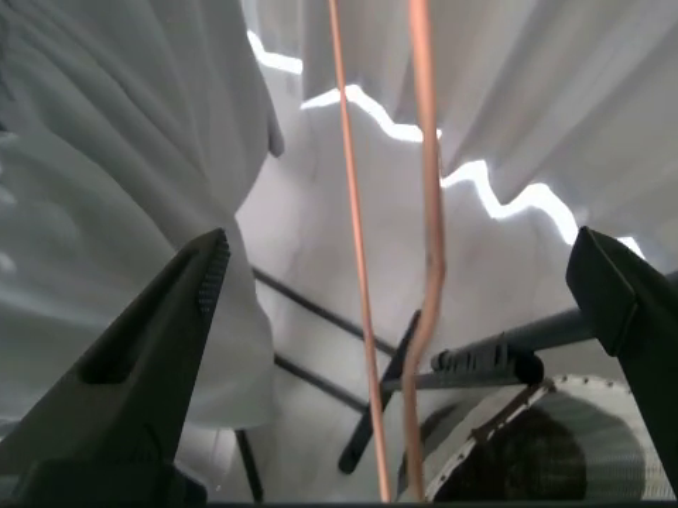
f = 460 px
Which lies at a shorter distance from the camera: the point at x=665, y=24 or the point at x=569, y=442? Answer: The point at x=665, y=24
Give the depth of the point at x=317, y=329 relative to the camera. I need it in cm. Answer: 108.7 cm
The point at x=504, y=298 vs the point at x=634, y=177, which is nearer the lens? Answer: The point at x=634, y=177
how far the point at x=634, y=177 from the point at x=507, y=109
I need it in cm. Answer: 31.4 cm
Looking at this photo, is the point at x=376, y=273 or the point at x=507, y=109 farther from where the picture was taken? Answer: The point at x=376, y=273
Tell me how far it is between the point at x=504, y=298 and the point at x=317, y=329. I need it in cm. Answer: 48.7 cm
